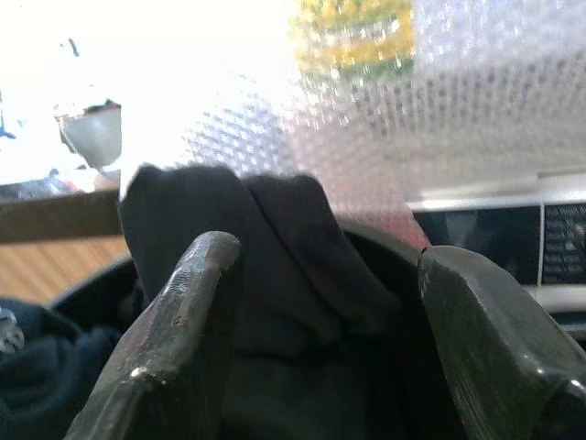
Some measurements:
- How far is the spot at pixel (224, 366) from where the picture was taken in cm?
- 7.5cm.
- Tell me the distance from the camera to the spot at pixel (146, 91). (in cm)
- 27.0cm.
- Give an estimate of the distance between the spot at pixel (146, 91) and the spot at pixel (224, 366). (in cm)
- 25.0cm.
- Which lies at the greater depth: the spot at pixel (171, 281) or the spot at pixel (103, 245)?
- The spot at pixel (103, 245).
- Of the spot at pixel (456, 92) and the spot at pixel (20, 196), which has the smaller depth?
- The spot at pixel (456, 92).
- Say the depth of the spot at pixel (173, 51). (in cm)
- 25.0cm.
